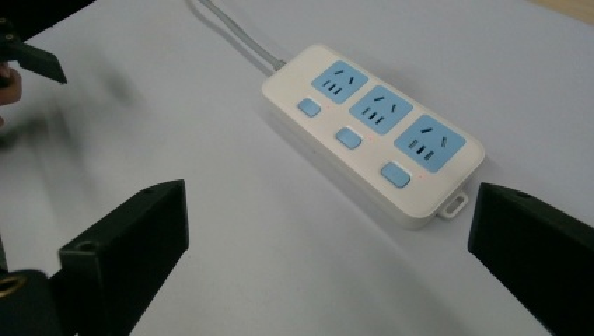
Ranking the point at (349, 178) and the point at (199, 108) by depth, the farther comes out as the point at (199, 108).
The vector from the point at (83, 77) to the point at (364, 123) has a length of 0.336 metres.
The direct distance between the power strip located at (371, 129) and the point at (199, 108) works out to 0.170 metres.
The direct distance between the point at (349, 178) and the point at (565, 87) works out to 0.179 metres.
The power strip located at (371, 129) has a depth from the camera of 0.213 metres.
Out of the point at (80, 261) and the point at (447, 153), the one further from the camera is the point at (447, 153).
